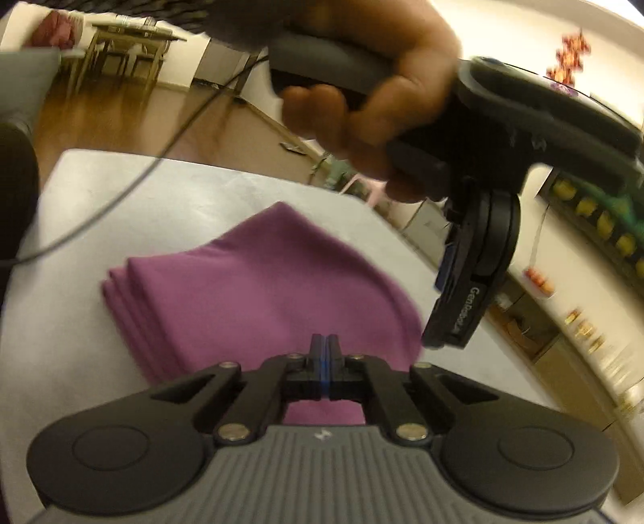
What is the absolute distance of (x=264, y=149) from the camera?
2.693 m

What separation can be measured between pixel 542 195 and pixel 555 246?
327 mm

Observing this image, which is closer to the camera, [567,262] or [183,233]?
[183,233]

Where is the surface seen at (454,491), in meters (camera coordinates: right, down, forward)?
(0.024, 0.039, 0.041)

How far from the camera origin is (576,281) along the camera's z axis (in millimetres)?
1354

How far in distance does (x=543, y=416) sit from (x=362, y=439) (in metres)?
0.046

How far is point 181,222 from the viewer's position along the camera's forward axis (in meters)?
0.355

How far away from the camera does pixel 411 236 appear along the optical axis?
1.942 meters

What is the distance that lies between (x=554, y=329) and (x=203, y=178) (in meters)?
1.766

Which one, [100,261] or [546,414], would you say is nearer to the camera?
[546,414]

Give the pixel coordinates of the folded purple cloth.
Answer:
(257, 290)

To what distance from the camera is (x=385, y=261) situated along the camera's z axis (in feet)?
1.827

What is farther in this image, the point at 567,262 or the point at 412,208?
the point at 412,208

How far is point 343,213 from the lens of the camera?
2.191ft

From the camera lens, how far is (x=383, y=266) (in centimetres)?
53.2

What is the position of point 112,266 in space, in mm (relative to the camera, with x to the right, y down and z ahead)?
(-211, -12, 245)

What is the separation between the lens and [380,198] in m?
2.221

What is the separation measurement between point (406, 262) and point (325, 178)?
2.355m
